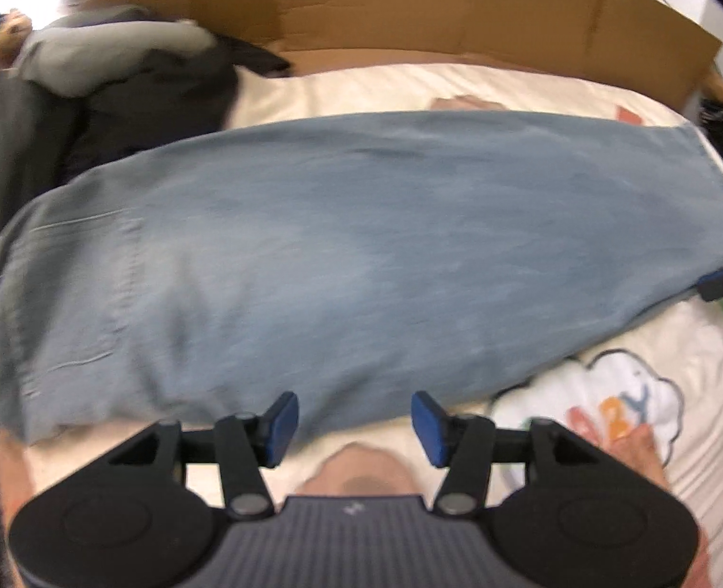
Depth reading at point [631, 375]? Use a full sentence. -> The scene depth at point [631, 375] is 0.211 metres.
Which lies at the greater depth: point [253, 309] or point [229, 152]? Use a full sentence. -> As for point [253, 309] and point [229, 152], the farther away is point [229, 152].
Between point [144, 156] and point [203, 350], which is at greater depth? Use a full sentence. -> Between point [144, 156] and point [203, 350], the more distant from the lens is point [144, 156].
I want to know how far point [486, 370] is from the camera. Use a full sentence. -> The range from the camera to point [486, 370] is 0.226 metres.
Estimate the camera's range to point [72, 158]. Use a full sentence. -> The image puts point [72, 158] at a depth of 0.272 metres.
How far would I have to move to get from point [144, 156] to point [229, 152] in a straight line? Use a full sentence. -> Between point [144, 156] and point [229, 152], the distance is 0.083 metres.
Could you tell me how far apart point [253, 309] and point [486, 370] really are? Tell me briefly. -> Straight-line distance, point [253, 309] to point [486, 370]: 0.167 metres.
